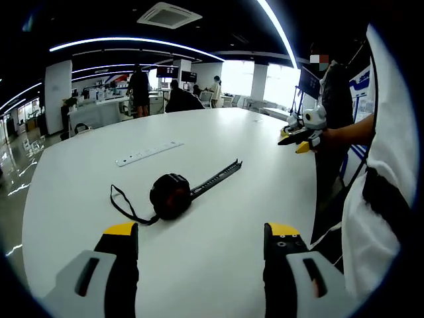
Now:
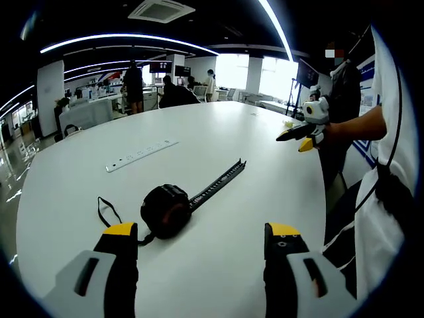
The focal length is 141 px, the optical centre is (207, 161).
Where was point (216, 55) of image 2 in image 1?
[222, 62]
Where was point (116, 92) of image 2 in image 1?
[123, 95]
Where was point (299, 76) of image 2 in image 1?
[302, 83]
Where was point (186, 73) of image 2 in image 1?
[192, 79]
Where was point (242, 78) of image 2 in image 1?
[247, 85]
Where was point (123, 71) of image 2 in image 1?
[130, 74]
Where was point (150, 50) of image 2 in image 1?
[157, 54]
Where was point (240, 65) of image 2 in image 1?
[246, 72]
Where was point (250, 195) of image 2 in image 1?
[245, 190]
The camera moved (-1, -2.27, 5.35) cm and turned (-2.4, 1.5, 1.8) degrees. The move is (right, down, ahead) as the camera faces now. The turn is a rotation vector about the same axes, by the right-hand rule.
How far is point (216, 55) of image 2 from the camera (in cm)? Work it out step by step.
Same point in image 1: (222, 62)
Lens distortion: too large to triangulate
Estimated depth ≈ 534.1 cm
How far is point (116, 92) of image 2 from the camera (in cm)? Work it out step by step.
Same point in image 1: (123, 95)
Lens distortion: too large to triangulate
Estimated depth ≈ 387.8 cm
